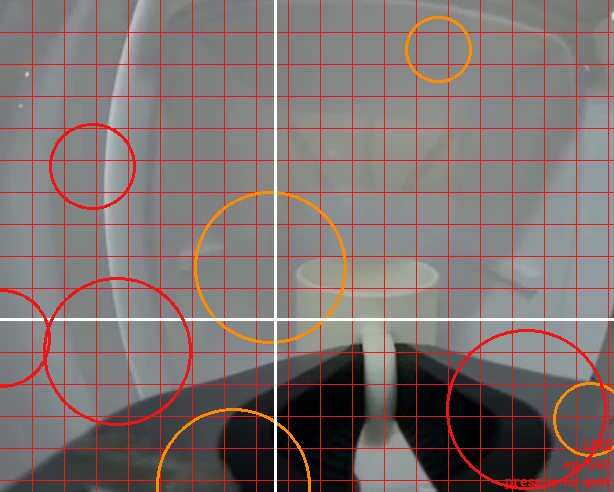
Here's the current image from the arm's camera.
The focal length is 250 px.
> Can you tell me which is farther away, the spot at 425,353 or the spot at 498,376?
the spot at 425,353
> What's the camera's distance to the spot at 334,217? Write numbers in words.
twelve inches
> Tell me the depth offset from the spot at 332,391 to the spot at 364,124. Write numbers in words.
seven inches
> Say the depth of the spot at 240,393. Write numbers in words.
three inches
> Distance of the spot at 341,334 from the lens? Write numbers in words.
five inches
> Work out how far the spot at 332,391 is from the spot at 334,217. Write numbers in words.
nine inches
